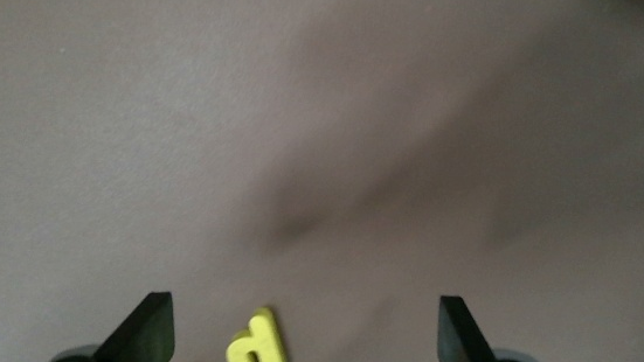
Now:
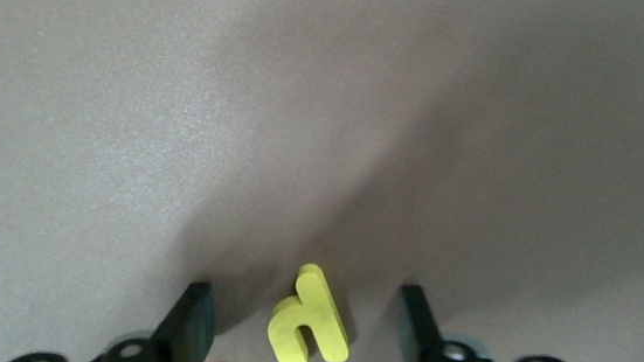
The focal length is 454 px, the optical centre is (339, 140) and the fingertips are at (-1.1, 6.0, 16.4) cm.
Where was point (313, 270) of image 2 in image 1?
[264, 313]
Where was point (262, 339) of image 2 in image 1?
[223, 356]
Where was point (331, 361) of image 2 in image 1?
out of view
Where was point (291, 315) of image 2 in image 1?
[244, 343]
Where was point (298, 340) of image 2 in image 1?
[249, 361]
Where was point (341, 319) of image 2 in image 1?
[283, 349]
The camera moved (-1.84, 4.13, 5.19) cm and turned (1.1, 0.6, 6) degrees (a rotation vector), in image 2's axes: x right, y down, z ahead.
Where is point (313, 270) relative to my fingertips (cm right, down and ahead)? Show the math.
Match in image 1: (264, 313)
Lens distortion: small
Without the rotation = (264, 313) rotated by (-1.1, -0.6, -6) degrees = (278, 331)
Parallax in y = 331 - 270 = 61 px
Pixels from centre = 331 - 140 = 191 px
Depth = (focal length * move down - pixels from centre * move ahead) / parallax = (454 * 4.13 - 191 * 5.19) / 61 = (1875.02 - 991.29) / 61 = 883.73 / 61 = 14.5 cm
Right of the camera = (x - centre x) * depth / focal length = (313 - 339) * 14.5 / 454 = -0.8 cm
Down from the camera = (y - centre y) * depth / focal length = (270 - 140) * 14.5 / 454 = 4.2 cm
Offset = (right, down, depth) - fingertips = (-0.8, 4.2, 14.5) - (-1.1, 6.0, 16.4) = (0.3, -1.8, -1.9) cm
Between the fingers? no
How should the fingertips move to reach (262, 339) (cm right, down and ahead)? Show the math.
Match in image 1: (223, 356)
Lens distortion: small
Without the rotation = (223, 356) rotated by (-1.1, -0.6, -6) degrees = (241, 379)
Parallax in y = 379 - 339 = 40 px
Pixels from centre = 379 - 140 = 239 px
Depth = (focal length * move down - pixels from centre * move ahead) / parallax = (454 * 4.13 - 239 * 5.19) / 40 = (1875.02 - 1240.41) / 40 = 634.61 / 40 = 15.9 cm
Right of the camera = (x - centre x) * depth / focal length = (262 - 339) * 15.9 / 454 = -2.7 cm
Down from the camera = (y - centre y) * depth / focal length = (339 - 140) * 15.9 / 454 = 7.0 cm
Offset = (right, down, depth) - fingertips = (-2.7, 7.0, 15.9) - (-1.1, 6.0, 16.4) = (-1.6, 1.0, -0.5) cm
Between the fingers? maybe
